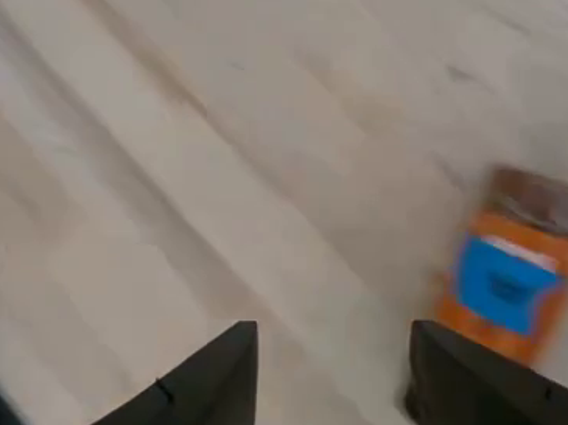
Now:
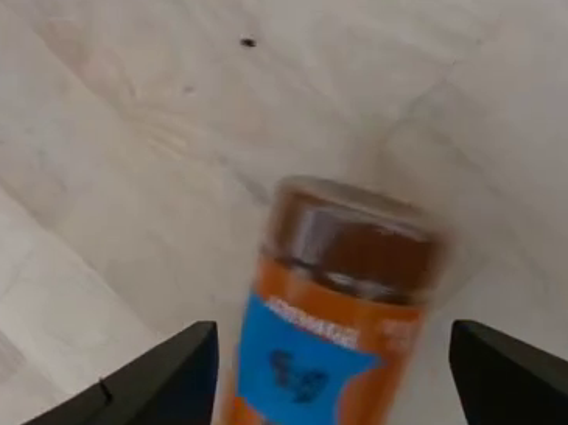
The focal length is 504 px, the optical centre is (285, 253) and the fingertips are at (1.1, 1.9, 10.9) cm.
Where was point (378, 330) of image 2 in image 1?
[566, 260]
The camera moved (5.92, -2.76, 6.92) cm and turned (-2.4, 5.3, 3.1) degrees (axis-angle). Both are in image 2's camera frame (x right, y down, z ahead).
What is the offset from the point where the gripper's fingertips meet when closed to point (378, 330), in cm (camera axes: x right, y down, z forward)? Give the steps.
In image 1: (566, 260)
Lens distortion: small
Corrected for the turn = (566, 260) rotated by (2.4, -5.3, -3.1) degrees = (507, 226)
Shift in x = 507 - 378 = 129 px
Pixels from centre = 507 - 285 = 222 px
Depth = (focal length · move right - pixels from centre · move ahead) / shift = (504 · 5.92 - 222 · 6.92) / 129 = (2983.68 - 1536.24) / 129 = 1447.44 / 129 = 11.2 cm
Right of the camera = (x - centre x) · depth / focal length = (378 - 285) · 11.2 / 504 = 2.1 cm
Down from the camera = (y - centre y) · depth / focal length = (330 - 253) · 11.2 / 504 = 1.7 cm
From the fingertips = (right, down, depth) - fingertips = (2.1, 1.7, 11.2) - (1.1, 1.9, 10.9) = (1.0, -0.2, 0.3) cm
Between the fingers? yes
